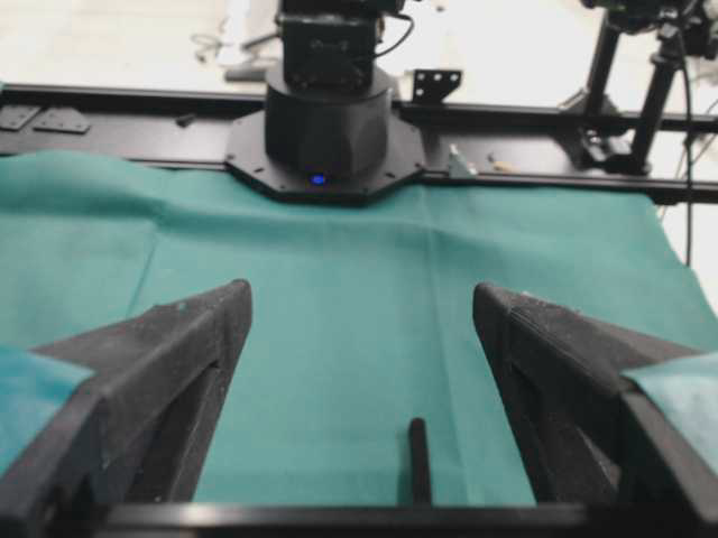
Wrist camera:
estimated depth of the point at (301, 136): 26 in.
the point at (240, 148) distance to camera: 28 in.
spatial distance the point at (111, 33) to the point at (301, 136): 86 in.
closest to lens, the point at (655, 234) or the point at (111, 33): The point at (655, 234).
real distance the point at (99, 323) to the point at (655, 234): 19 in.
